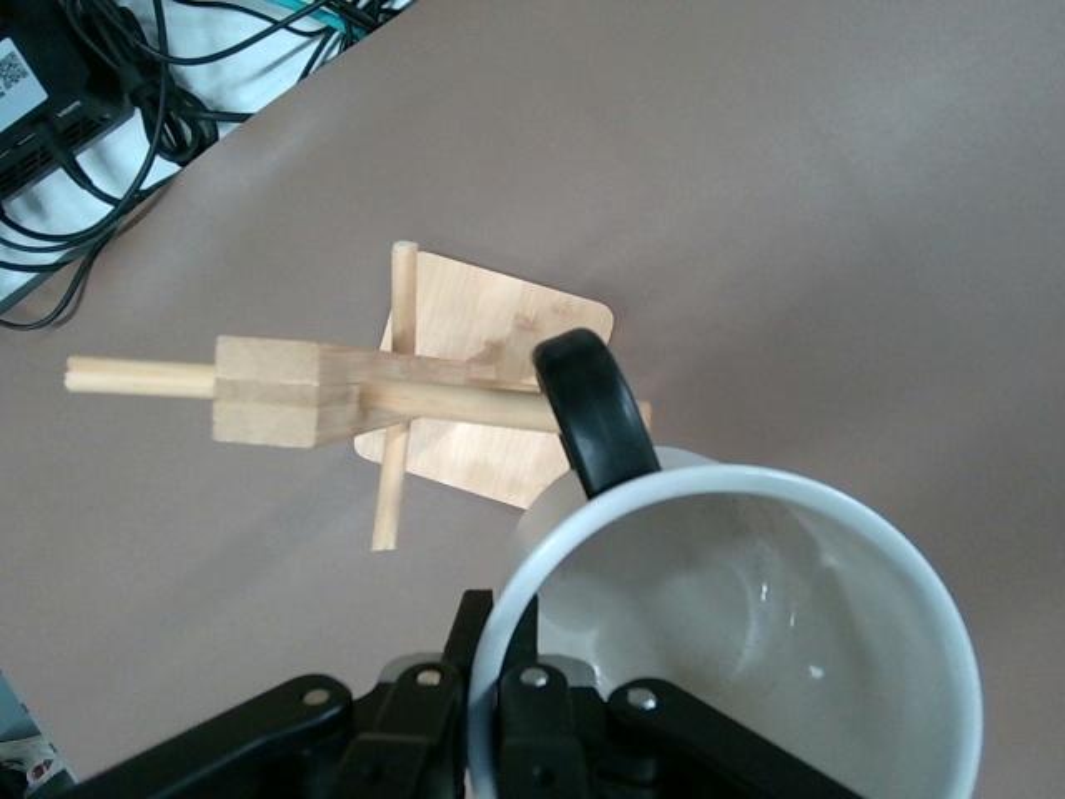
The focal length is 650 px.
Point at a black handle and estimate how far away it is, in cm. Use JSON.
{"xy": [608, 448], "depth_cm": 13.0}
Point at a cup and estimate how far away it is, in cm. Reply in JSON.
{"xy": [749, 586], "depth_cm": 19.8}
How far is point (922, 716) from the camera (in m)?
0.14
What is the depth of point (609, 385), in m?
0.13
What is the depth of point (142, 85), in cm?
48.0
